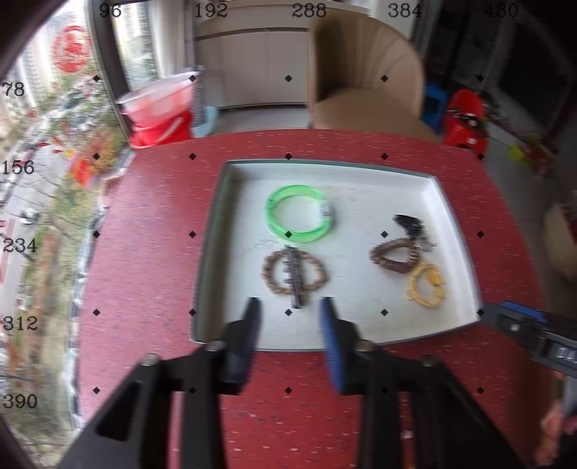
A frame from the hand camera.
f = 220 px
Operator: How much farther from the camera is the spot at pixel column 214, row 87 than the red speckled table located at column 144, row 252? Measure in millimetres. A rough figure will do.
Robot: 926 mm.
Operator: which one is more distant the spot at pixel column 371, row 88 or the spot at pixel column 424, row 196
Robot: The spot at pixel column 371, row 88.
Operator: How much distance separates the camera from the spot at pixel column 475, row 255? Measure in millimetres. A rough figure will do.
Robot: 247 mm.
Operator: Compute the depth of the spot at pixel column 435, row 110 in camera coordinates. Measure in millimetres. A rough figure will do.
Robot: 1224 mm.
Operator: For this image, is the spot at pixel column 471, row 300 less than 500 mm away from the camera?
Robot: Yep.
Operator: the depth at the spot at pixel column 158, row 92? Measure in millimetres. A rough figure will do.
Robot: 585 mm.
